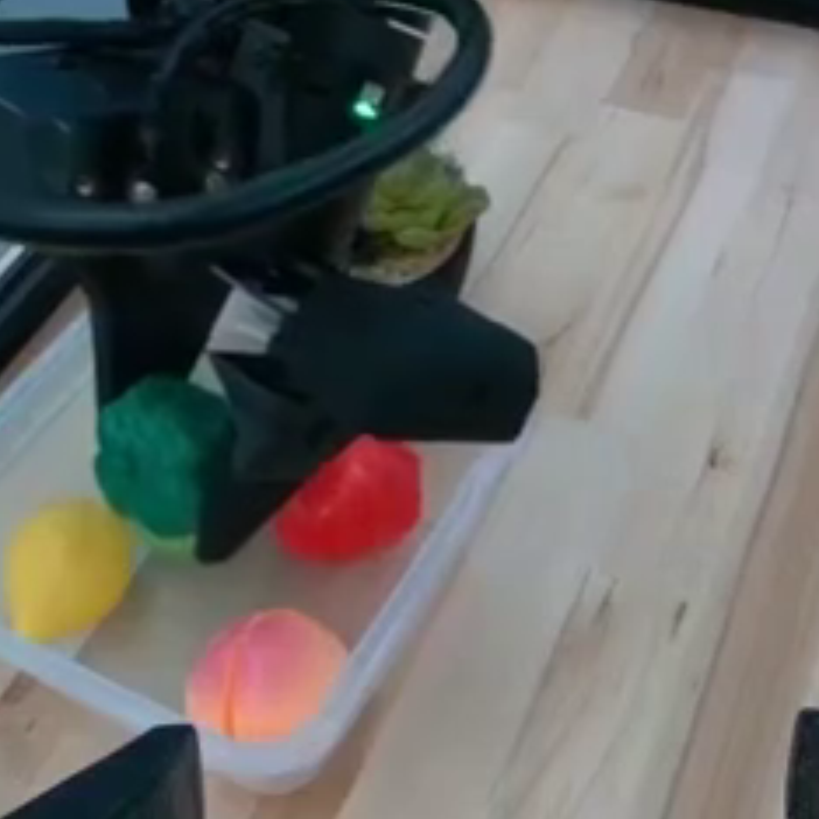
(1) the lemon near (68, 565), width
In mm, please. Format: JSON
Solution: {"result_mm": 42}
(2) What's the z-distance of the lemon near (68, 565) from the camera, in mm? Format: JSON
Solution: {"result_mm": 393}
(3) I want to know how far the lemon near (68, 565) is from the potted plant near (425, 197). In mm, please. Format: JSON
Solution: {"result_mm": 194}
